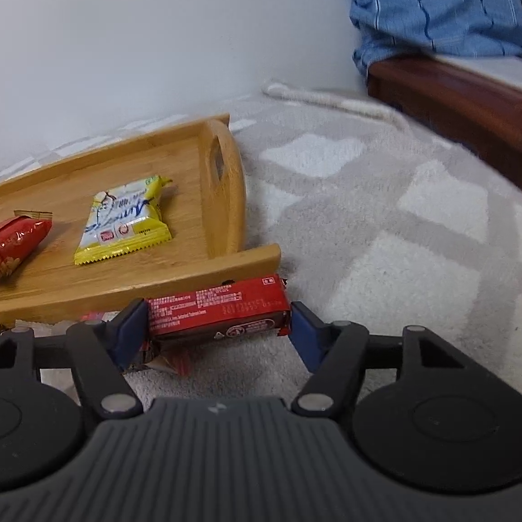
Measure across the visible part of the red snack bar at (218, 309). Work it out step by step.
Physical span ≈ 2.2 cm
Endpoints: (216, 287), (221, 339)
Span in pixels = √((221 − 216)² + (339 − 287)²) = 52 px
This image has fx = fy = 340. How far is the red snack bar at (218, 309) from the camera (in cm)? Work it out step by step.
Distance from the camera = focal length × physical span / span in pixels = 340 × 2.2 / 52 = 14.4 cm
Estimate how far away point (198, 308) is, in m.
0.136
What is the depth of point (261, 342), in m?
0.175
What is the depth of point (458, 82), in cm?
38.4
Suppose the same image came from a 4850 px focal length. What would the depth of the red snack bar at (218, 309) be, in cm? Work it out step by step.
Distance from the camera = focal length × physical span / span in pixels = 4850 × 2.2 / 52 = 205.2 cm
